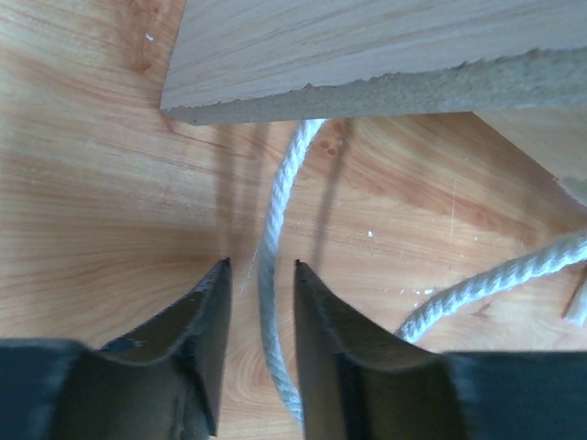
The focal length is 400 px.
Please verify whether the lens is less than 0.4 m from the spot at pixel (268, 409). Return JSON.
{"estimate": true}

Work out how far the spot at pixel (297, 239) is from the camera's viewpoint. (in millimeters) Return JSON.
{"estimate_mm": 176}

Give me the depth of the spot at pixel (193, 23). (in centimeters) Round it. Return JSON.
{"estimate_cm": 12}

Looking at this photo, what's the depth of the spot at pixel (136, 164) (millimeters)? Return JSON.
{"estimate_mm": 128}

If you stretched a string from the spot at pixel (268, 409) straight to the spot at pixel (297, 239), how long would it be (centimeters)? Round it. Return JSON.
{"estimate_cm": 8}

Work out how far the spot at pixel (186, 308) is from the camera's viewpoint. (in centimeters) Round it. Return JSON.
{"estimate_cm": 9}

